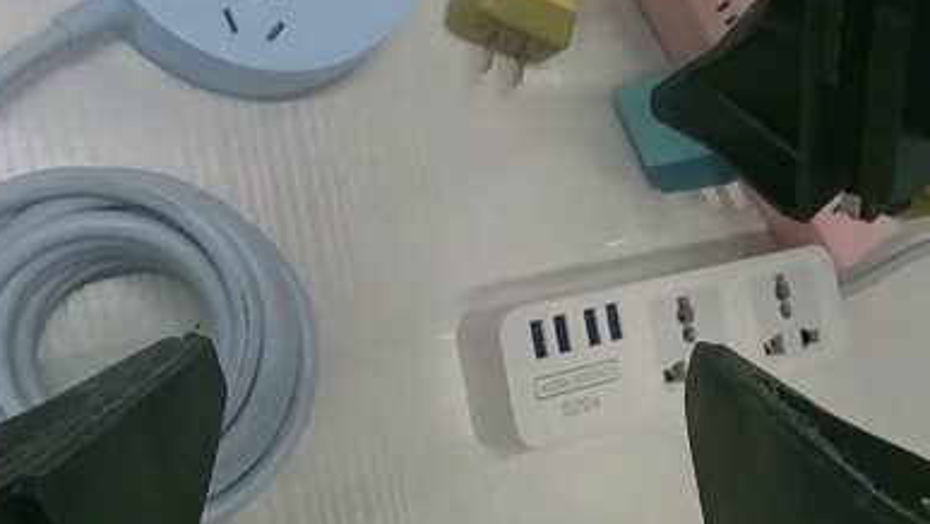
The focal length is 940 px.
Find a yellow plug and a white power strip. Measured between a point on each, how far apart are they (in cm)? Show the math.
Yellow plug: pixel (513, 3), depth ≈ 32.8 cm
White power strip: pixel (561, 368), depth ≈ 31.6 cm
Gap in the image plane ≈ 12.7 cm
Depth gap = 32.8 - 31.6 = 1.2 cm
Straight-line distance = √(gap in the image plane² + depth gap²) = √(12.7² + 1.2²) = 12.8 cm
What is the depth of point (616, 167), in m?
0.372
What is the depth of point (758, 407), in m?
0.110
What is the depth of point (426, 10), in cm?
34.1
